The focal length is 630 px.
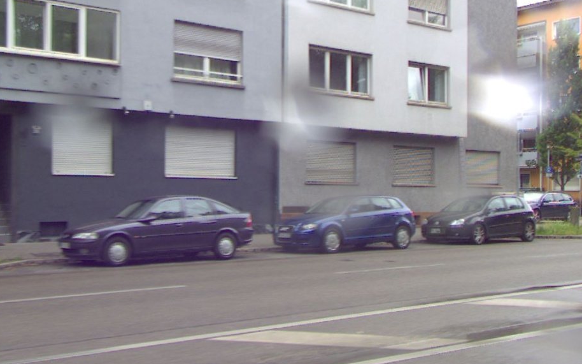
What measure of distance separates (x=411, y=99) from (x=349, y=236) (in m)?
9.54

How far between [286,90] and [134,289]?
13044 mm

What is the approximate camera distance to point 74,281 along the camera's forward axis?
921cm

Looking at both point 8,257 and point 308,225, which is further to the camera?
point 308,225

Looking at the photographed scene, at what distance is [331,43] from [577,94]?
31417 mm

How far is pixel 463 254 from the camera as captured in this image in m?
13.5

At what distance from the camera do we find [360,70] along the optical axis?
23.3 meters

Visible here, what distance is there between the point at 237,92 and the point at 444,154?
10519 mm

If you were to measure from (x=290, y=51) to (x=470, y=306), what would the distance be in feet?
46.3

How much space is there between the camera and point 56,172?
634 inches

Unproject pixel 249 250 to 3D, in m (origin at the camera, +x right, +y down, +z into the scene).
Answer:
(-0.98, 1.55, 14.66)

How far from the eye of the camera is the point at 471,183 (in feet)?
89.7

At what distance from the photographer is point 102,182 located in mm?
16890

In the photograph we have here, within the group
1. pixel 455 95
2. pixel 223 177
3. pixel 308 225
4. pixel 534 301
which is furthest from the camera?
pixel 455 95

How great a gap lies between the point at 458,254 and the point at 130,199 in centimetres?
887

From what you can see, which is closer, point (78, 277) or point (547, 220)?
point (78, 277)

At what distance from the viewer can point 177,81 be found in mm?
17979

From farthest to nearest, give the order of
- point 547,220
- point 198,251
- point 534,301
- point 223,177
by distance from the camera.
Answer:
point 547,220, point 223,177, point 198,251, point 534,301

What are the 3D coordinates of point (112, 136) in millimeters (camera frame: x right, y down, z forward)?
(-5037, -1247, 17133)

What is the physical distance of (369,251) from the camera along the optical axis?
14.6 metres

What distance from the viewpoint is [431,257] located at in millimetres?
13281

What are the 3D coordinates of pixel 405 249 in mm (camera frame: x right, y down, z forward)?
(2575, 1499, 15019)

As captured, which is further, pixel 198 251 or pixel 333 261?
pixel 198 251
